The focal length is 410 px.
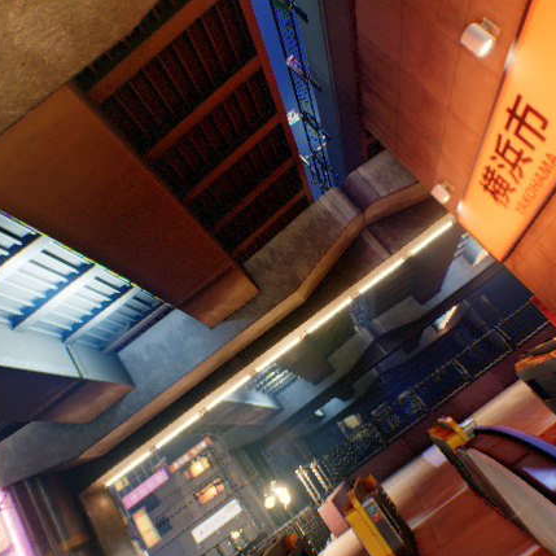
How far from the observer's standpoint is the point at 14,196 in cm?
681

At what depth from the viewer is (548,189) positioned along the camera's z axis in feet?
23.4

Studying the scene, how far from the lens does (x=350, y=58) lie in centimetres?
1119

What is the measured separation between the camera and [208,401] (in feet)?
50.7

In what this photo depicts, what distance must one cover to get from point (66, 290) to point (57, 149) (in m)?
5.18

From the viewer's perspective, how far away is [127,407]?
14.0m

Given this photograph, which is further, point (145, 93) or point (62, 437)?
point (62, 437)

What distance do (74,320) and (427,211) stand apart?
12.3 meters

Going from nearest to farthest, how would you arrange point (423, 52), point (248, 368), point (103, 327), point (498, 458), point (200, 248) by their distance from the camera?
point (498, 458) < point (423, 52) < point (200, 248) < point (103, 327) < point (248, 368)

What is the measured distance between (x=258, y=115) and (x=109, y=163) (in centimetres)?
484

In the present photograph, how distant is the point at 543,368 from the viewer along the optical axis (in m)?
6.02

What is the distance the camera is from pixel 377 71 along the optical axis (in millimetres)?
10225

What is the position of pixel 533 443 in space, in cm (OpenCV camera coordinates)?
(193, 126, 293)

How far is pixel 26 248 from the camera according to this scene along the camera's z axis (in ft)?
30.2

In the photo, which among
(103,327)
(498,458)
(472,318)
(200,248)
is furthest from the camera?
(472,318)

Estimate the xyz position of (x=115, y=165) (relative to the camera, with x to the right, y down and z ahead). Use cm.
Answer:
(-275, -187, 746)

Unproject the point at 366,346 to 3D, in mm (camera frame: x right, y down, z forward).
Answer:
(7484, 5954, 34312)

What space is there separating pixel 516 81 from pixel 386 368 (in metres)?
55.5

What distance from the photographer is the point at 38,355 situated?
429 inches

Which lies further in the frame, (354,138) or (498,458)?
(354,138)

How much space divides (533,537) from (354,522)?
7.79 feet

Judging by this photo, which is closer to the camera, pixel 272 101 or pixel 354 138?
pixel 272 101

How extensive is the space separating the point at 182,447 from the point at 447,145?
7786 cm
